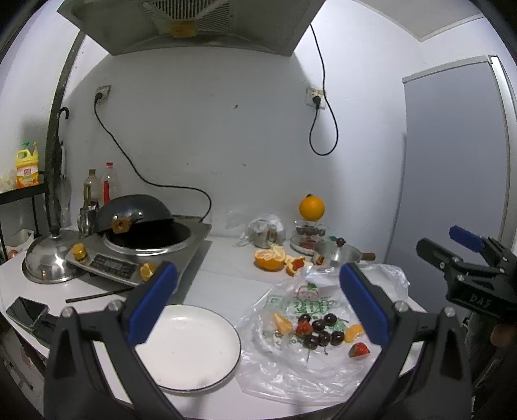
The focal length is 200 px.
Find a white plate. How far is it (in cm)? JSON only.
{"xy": [191, 349], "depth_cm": 25.0}
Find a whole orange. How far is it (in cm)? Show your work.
Pixel: (311, 207)
Opposite edges: (303, 199), (321, 217)
Apparent size = √((321 − 303)² + (217 − 199)²) = 25 px
Actual size ≈ 9.0 cm
Distance from the camera = focal length × actual size ÷ apparent size = 200 × 9.0 ÷ 25 = 72.0 cm
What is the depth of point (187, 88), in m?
0.674
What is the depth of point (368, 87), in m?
0.750
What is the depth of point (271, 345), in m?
0.279
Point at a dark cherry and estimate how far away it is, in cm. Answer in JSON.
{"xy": [336, 339], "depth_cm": 28.4}
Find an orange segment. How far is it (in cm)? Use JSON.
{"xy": [356, 330], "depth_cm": 30.1}
